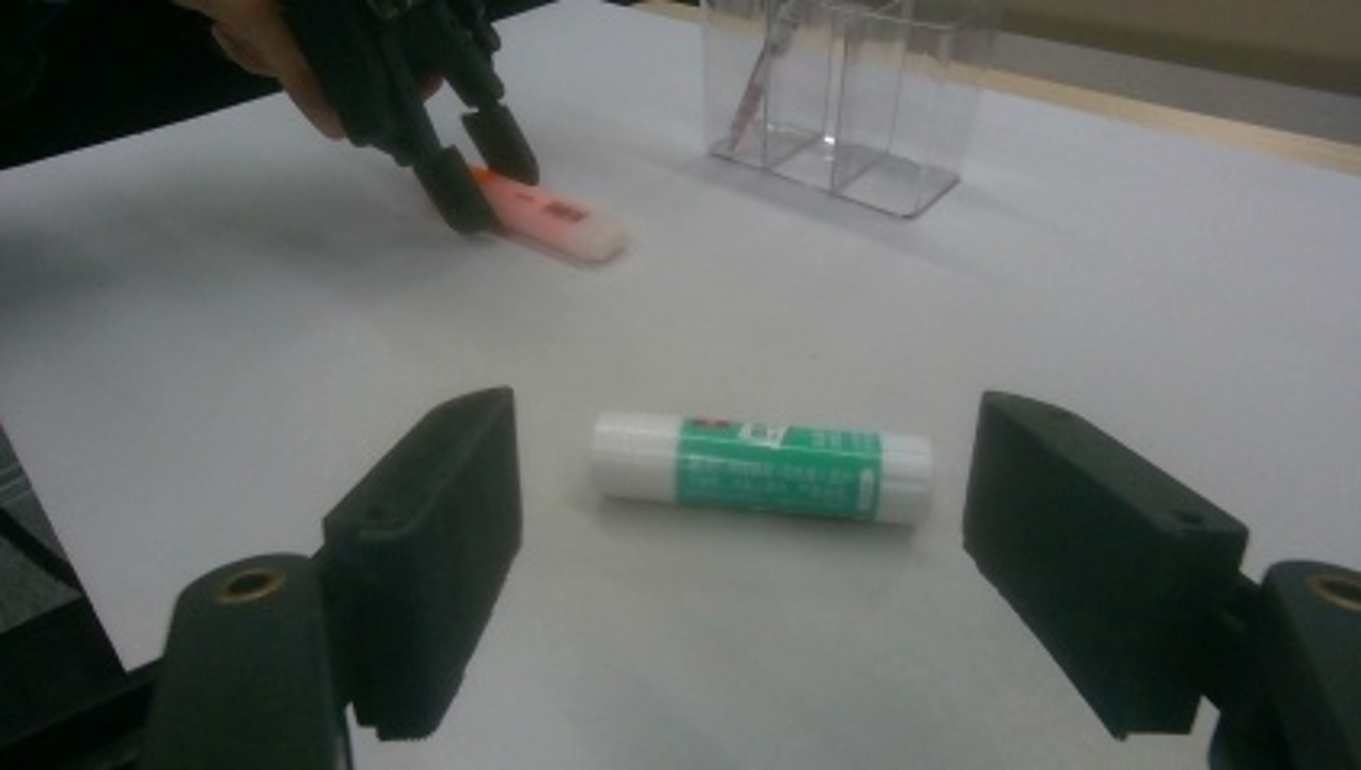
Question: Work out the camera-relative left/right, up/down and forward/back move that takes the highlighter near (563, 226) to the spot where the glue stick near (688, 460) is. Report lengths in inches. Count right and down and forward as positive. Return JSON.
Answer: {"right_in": 2.1, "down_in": 3.6, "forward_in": -4.6}

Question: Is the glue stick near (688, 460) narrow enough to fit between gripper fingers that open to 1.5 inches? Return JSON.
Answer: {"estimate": true}

